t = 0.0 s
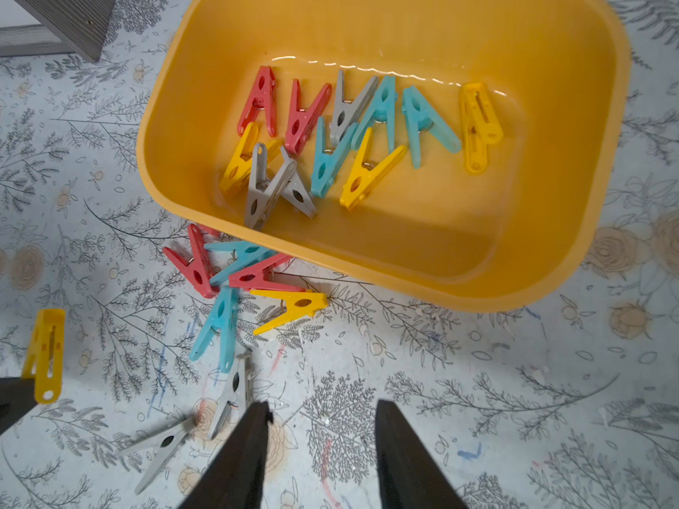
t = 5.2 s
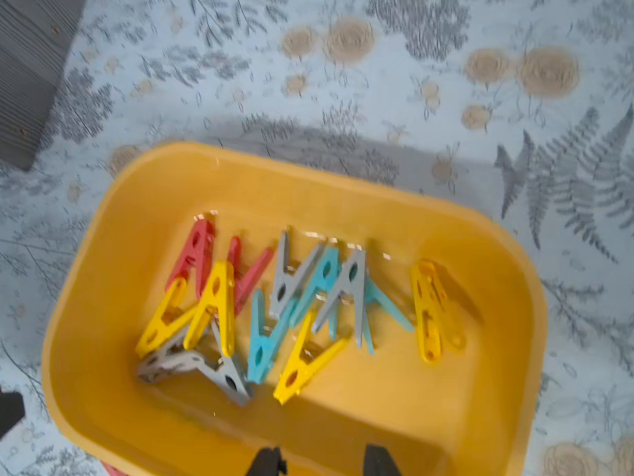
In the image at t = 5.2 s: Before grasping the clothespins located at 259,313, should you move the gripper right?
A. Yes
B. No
B
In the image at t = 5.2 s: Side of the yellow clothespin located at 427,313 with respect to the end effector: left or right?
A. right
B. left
A
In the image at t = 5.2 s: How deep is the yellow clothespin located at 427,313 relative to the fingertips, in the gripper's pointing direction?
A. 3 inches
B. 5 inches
B
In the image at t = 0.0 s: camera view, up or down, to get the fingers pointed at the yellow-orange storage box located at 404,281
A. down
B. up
B
